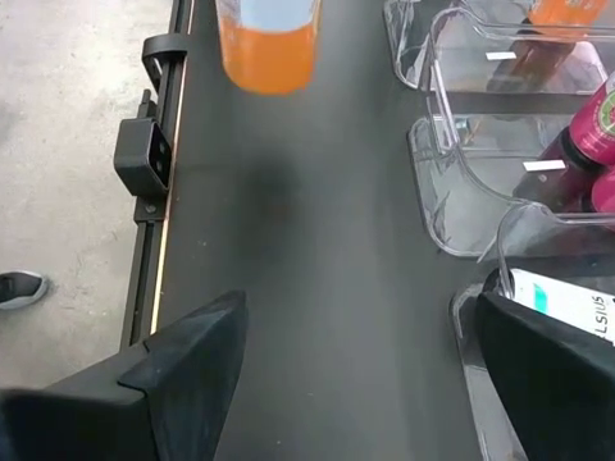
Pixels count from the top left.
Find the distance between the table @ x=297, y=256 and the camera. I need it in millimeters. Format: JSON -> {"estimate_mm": 332}
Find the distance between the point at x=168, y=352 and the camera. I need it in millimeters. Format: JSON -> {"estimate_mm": 69}
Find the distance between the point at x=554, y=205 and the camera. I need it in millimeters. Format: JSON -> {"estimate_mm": 357}
